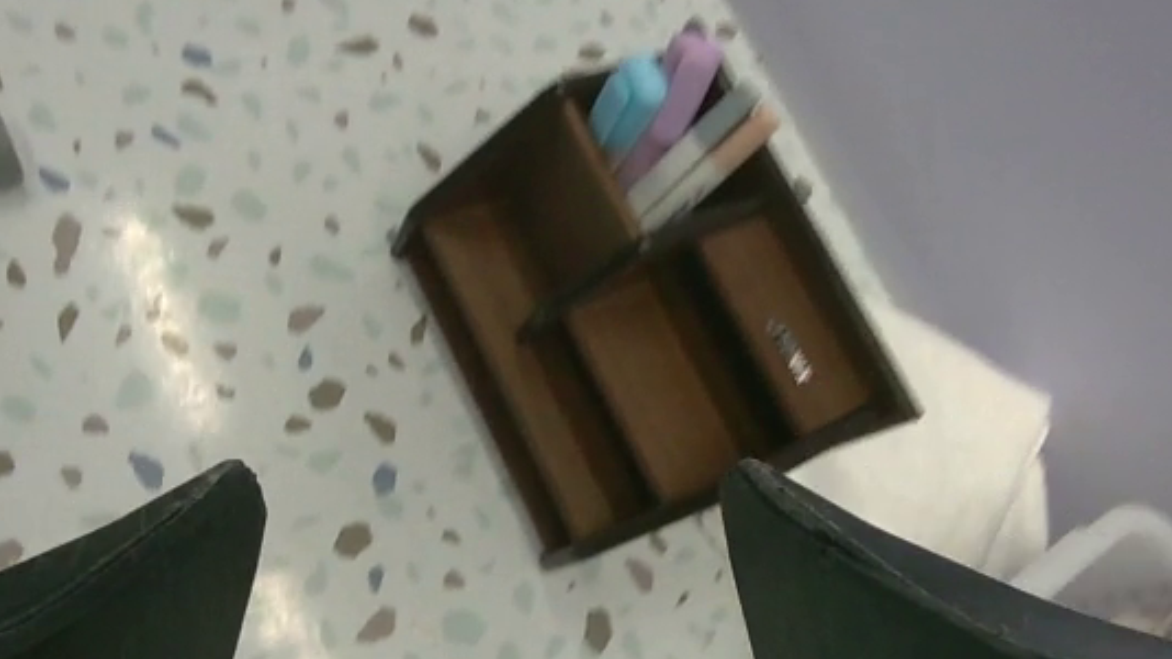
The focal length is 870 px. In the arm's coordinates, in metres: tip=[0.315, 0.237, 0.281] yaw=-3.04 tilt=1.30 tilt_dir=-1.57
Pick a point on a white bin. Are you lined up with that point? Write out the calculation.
White bin: pixel (1116, 570)
Spot straight below the gripper: (286, 642)
Gap right in the picture ≈ 0.407 m
Gap up in the picture ≈ 0.040 m
Picture right, in the arm's axes = (cos(yaw), sin(yaw)) = (cos(-3.04), sin(-3.04)) = (-0.995, -0.101)
Picture up, in the arm's axes = (-sin(yaw), cos(yaw)) = (0.101, -0.995)
Move = gap right × picture right + gap up × picture up = 0.407 × (-0.995, -0.101) + 0.040 × (0.101, -0.995) = (-0.401, -0.081) m
New position = tip + move = (0.315, 0.237) + (-0.401, -0.081) = (-0.086, 0.156) m
Length of the move = √((-0.401)² + (-0.081)²) = 0.409 m
Lined up (within 0.02 m)? 0.409 ≥ 0.02, so no
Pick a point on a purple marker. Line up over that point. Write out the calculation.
Purple marker: pixel (690, 60)
Spot straight below the gripper: (286, 642)
Gap right in the picture ≈ 0.124 m
Gap up in the picture ≈ 0.223 m
Picture right, in the arm's axes = (cos(yaw), sin(yaw)) = (cos(-3.04), sin(-3.04)) = (-0.995, -0.101)
Picture up, in the arm's axes = (-sin(yaw), cos(yaw)) = (0.101, -0.995)
Move = gap right × picture right + gap up × picture up = 0.124 × (-0.995, -0.101) + 0.223 × (0.101, -0.995) = (-0.101, -0.234) m
New position = tip + move = (0.315, 0.237) + (-0.101, -0.234) = (0.214, 0.003) m
Length of the move = √((-0.101)² + (-0.234)²) = 0.255 m
Lined up already (within 0.02 m)? 0.255 ≥ 0.02, so no
